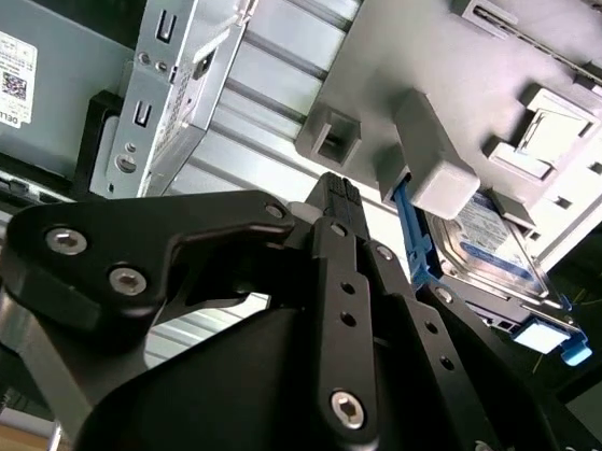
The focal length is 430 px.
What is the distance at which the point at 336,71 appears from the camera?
326mm

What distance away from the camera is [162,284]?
0.245 feet

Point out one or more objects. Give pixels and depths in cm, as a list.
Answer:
- disk (493, 255): 27.5 cm
- grey fixture tray (417, 39): 30.9 cm

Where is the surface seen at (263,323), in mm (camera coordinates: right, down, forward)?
(-7, 19, 85)

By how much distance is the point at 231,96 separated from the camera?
13.70 inches

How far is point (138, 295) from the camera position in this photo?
70 mm

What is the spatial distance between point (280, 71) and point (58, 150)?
0.18m

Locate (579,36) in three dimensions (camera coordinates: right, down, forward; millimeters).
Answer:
(198, -135, 297)

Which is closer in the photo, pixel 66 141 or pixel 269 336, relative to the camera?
pixel 269 336

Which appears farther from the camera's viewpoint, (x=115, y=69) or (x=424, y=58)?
(x=424, y=58)

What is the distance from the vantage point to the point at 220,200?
107 mm

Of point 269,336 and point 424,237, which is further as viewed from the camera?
point 424,237

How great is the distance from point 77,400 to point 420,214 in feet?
0.84

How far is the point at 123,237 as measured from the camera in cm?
8.0

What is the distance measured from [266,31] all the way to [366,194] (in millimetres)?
161

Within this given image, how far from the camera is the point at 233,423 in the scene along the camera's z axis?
6.2 cm

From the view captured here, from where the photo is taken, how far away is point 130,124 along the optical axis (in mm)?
183

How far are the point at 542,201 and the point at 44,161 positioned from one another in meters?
0.38
